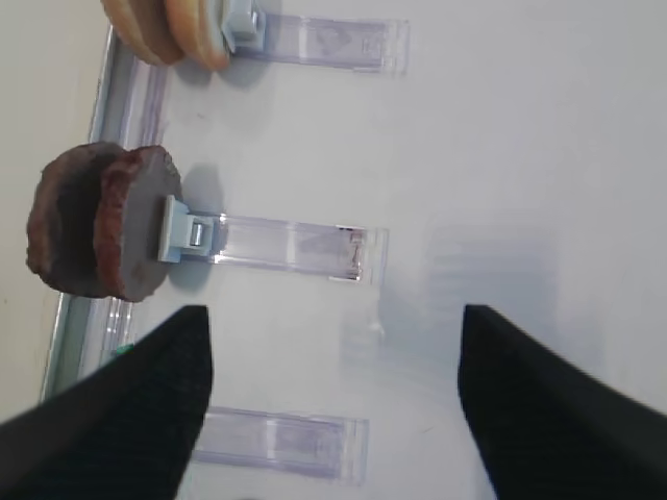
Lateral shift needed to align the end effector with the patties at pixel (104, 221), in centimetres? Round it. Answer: 11 cm left.
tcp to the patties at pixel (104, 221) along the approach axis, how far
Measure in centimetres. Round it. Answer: Around 13 cm.
